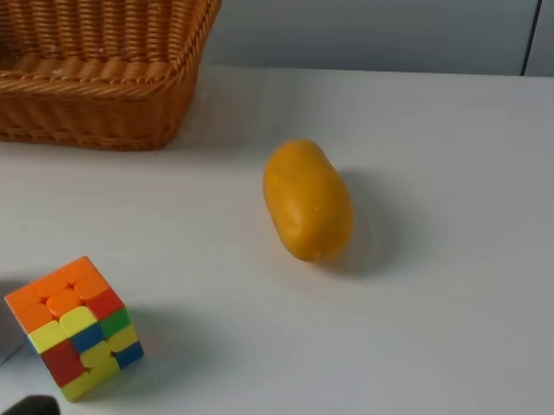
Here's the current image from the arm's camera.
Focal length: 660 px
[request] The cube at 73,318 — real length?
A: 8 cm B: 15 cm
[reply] A
